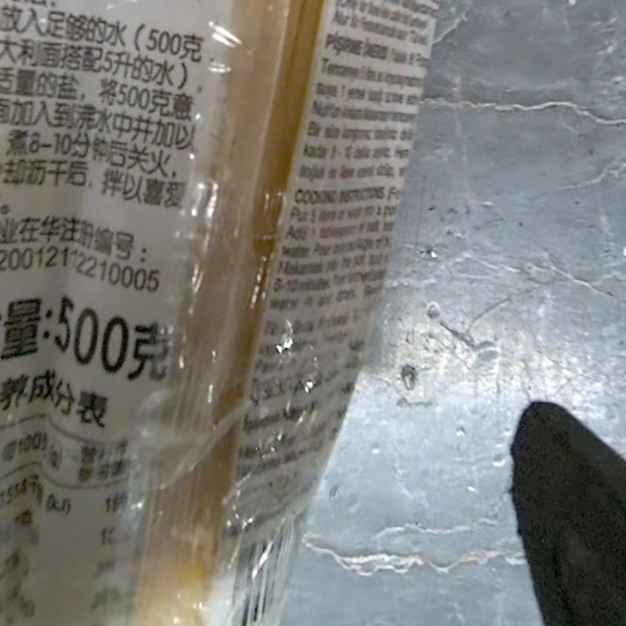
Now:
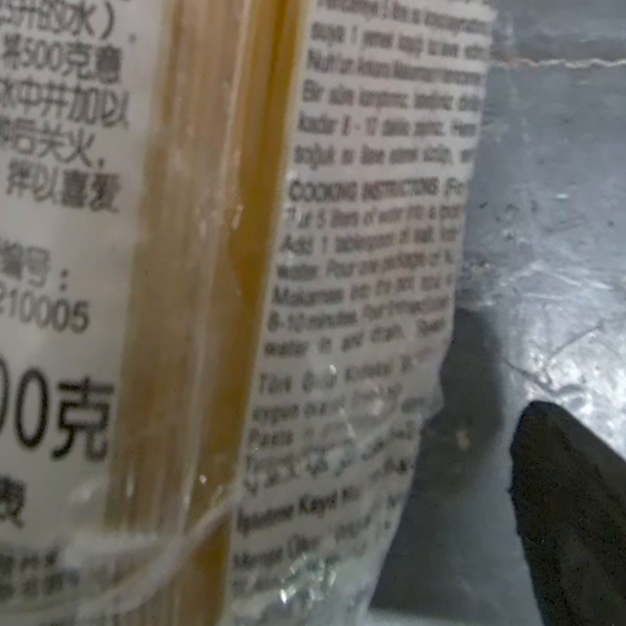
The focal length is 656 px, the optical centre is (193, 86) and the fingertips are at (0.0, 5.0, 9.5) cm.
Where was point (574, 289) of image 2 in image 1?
[493, 271]
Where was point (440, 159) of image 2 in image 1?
[387, 174]
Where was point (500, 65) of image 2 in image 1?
[450, 106]
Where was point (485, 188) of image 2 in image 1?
[434, 196]
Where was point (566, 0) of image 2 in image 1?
[498, 60]
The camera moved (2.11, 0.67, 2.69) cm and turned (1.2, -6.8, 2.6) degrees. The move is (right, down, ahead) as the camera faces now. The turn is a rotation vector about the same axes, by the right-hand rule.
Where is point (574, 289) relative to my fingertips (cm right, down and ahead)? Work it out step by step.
In image 1: (493, 271)
Lens distortion: small, but non-square pixels can throw off triangulation
Depth ≈ 9.9 cm
Right of the camera ≈ 5.8 cm
Down from the camera ≈ 2.9 cm
From the fingertips = (right, down, depth) − fingertips = (5.8, 2.9, 9.9) − (0.0, 5.0, 9.5) = (5.8, -2.1, 0.4) cm
Would the fingertips close on that exact spot? no
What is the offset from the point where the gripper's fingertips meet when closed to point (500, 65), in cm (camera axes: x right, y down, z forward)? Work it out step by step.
In image 1: (450, 106)
Lens distortion: small
Without the rotation = (450, 106) rotated by (-1.2, 6.8, -2.6) degrees = (546, 107)
Disparity in x = 546 − 500 = 46 px
Pixels from centre = 546 − 193 = 353 px
Depth = (focal length × move right − pixels from centre × move ahead) / disparity = (656 × 2.11 − 353 × 2.69) / 46 = (1384.16 − 949.57) / 46 = 434.59 / 46 = 9.4 cm
Right of the camera = (x − centre x) × depth / focal length = (500 − 193) × 9.4 / 656 = 4.4 cm
Down from the camera = (y − centre y) × depth / focal length = (65 − 86) × 9.4 / 656 = -0.3 cm
From the fingertips = (right, down, depth) − fingertips = (4.4, -0.3, 9.4) − (0.0, 5.0, 9.5) = (4.4, -5.3, -0.1) cm
Would the fingertips close on that exact spot? no
